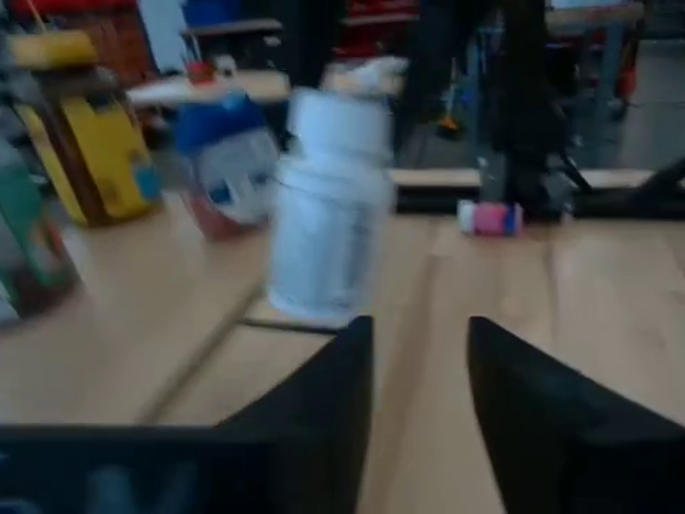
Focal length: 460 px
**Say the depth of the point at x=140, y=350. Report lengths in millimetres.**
Maybe 237 mm.

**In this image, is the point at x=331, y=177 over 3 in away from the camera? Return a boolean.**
True

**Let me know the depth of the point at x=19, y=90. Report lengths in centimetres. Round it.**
35 cm or so.

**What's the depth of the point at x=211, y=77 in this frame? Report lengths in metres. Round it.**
Depth: 2.63 m.

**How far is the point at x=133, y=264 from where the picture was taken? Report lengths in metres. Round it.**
That's 0.32 m.

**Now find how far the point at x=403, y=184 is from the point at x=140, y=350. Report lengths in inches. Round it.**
My estimate is 22 in.

